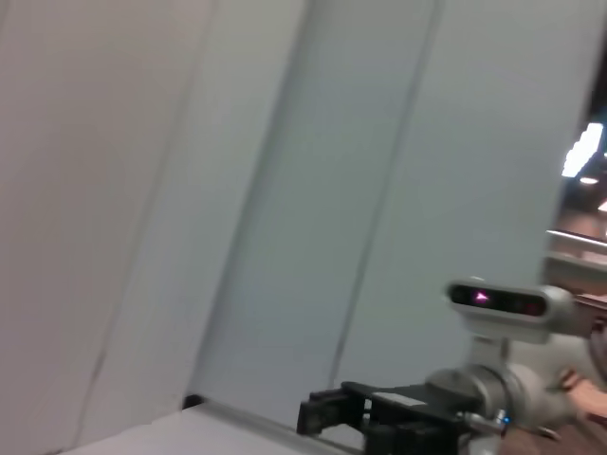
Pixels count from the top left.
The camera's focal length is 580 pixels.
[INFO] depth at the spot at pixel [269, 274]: 116 cm
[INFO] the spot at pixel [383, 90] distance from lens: 112 cm
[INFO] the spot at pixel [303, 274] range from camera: 114 cm
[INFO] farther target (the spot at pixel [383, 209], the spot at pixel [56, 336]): The spot at pixel [383, 209]
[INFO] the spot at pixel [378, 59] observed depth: 112 cm
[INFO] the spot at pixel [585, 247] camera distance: 371 cm
